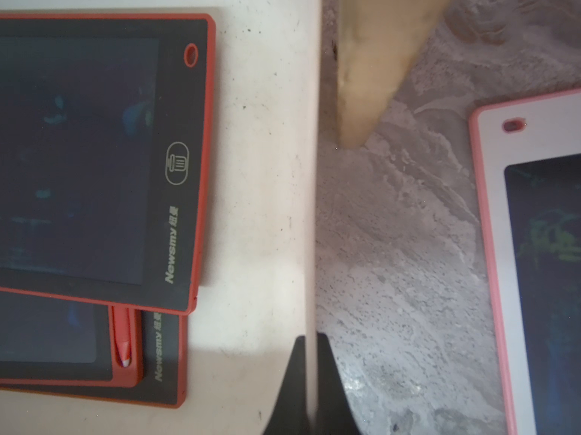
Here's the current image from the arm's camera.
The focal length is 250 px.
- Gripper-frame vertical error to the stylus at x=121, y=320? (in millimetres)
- The up/down offset of the stylus at x=121, y=320 from the tool axis, in gripper coordinates, is 21 millimetres down.
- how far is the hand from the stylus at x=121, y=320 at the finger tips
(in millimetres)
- My estimate: 105 millimetres.
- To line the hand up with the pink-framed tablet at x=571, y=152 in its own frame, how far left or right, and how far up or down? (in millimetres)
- It's 128 millimetres right and 55 millimetres up in the gripper's frame.
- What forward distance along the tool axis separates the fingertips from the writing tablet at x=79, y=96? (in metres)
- Around 0.074 metres to go.
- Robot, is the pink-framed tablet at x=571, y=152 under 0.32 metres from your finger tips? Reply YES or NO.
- YES
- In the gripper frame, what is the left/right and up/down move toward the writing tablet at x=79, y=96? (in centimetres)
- To line the gripper up with the writing tablet at x=79, y=96 in its own frame, it should move 11.8 centimetres left and 7.8 centimetres up.
